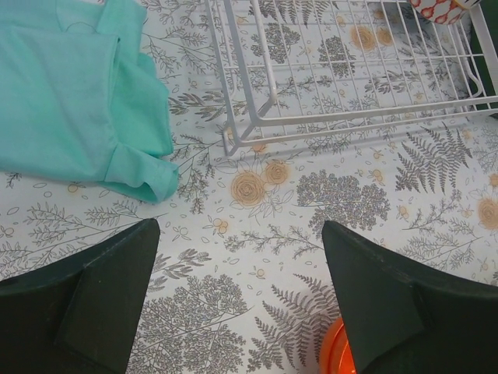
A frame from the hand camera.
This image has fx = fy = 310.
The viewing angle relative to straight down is 20°.
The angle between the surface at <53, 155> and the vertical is 86°.
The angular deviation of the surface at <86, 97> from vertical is 57°.
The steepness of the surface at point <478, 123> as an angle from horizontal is 0°.
